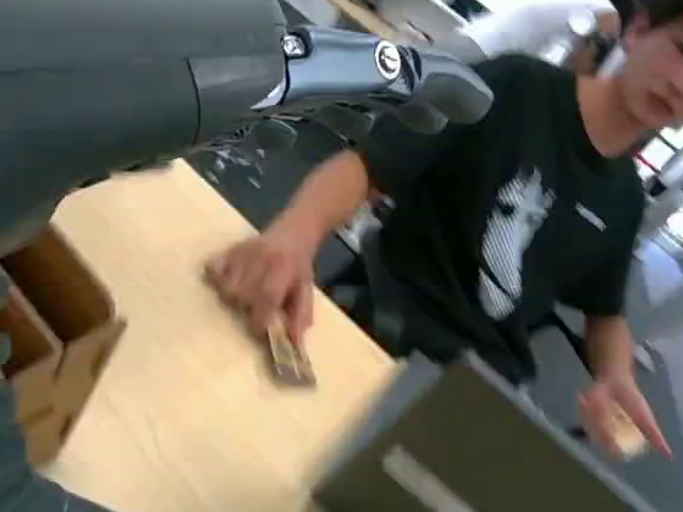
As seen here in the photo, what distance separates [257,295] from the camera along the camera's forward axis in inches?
19.43

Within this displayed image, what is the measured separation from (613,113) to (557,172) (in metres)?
0.096

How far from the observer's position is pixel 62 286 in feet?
0.908

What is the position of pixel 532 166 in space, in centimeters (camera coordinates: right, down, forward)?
(24.2, -11.3, 65.2)

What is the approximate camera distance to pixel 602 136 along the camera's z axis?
63.8 cm

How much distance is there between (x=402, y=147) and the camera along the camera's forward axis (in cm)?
67.1

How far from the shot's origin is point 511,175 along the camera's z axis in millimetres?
654

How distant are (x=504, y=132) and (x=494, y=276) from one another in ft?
0.619

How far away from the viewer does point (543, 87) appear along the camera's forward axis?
646 millimetres

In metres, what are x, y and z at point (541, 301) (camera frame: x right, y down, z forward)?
(0.281, 0.063, 0.719)

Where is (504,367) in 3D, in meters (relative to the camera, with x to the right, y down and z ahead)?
(0.228, 0.156, 0.724)

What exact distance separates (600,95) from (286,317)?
0.469m

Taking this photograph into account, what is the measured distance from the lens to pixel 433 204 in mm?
715

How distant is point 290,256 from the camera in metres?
0.516

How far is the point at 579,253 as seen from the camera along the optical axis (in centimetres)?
69.0

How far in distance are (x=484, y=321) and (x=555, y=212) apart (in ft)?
0.574
